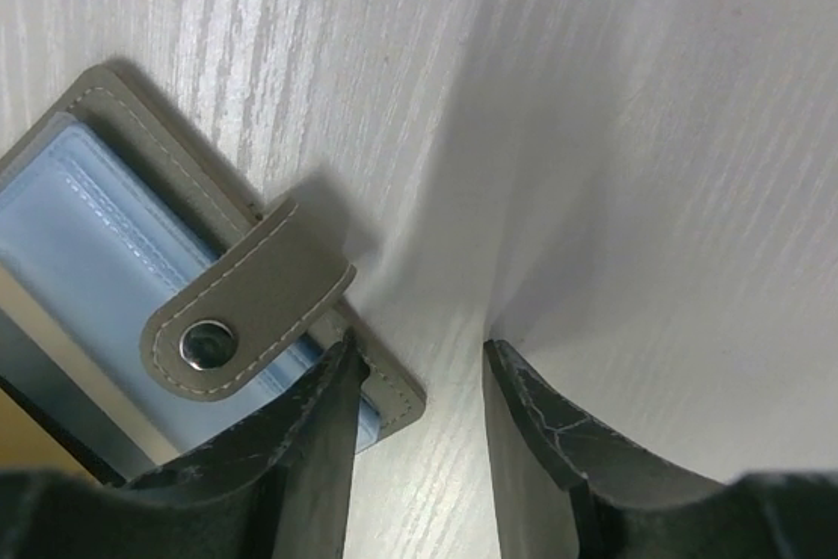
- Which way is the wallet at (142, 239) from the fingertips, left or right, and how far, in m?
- 0.057 m left, roughly.
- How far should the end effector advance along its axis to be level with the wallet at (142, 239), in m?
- About 0.011 m, forward only.
